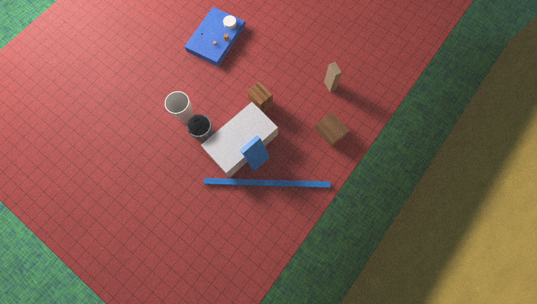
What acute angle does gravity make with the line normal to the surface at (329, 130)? Approximately 0°.
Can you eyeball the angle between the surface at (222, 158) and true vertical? Approximately 90°.
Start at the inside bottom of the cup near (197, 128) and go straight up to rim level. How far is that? Approximately 50 millimetres.
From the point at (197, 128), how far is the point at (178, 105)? Approximately 63 millimetres.
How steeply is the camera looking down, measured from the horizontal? Approximately 73°.
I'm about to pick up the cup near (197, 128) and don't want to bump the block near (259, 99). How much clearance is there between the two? Approximately 96 millimetres.
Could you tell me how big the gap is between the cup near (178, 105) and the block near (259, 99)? Approximately 116 millimetres.
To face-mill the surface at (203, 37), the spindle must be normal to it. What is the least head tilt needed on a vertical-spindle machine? Approximately 1°.
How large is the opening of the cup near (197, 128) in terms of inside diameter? Approximately 43 millimetres.
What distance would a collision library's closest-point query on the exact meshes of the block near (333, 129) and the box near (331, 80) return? Approximately 59 millimetres.
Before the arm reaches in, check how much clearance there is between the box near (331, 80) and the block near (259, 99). Approximately 126 millimetres.
